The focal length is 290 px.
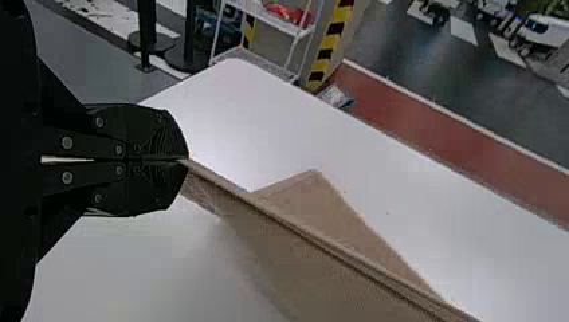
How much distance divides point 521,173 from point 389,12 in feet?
13.018

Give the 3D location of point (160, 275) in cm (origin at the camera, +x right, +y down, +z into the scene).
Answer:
(-12.0, 11.2, 27.9)

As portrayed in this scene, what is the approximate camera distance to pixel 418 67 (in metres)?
3.514

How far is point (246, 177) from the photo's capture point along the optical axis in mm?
398

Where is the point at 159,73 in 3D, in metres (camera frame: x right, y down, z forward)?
(-0.828, -0.572, 1.908)

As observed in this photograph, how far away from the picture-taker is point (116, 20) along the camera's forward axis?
2.224 m

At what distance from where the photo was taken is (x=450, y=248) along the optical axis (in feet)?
1.356

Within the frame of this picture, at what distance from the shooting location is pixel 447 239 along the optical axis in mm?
425

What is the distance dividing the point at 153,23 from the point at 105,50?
1.277ft

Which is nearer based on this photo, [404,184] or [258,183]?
[258,183]

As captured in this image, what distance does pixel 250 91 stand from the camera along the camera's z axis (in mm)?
549

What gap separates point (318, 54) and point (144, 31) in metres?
1.159

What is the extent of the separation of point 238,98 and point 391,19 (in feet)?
17.337

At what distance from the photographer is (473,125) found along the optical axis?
2754 millimetres

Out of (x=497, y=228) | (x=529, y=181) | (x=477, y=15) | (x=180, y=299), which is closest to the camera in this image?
(x=180, y=299)

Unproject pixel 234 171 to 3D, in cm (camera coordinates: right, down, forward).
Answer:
(-6.9, 1.5, 40.0)

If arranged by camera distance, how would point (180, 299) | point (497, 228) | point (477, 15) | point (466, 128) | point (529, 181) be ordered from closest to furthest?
point (180, 299) → point (497, 228) → point (529, 181) → point (466, 128) → point (477, 15)

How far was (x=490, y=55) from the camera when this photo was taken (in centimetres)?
513.6

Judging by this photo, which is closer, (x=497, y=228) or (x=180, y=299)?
(x=180, y=299)

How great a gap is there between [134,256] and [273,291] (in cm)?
14.3

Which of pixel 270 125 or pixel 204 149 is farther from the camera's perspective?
pixel 270 125

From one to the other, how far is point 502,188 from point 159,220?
2.501m

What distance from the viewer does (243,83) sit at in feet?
1.842
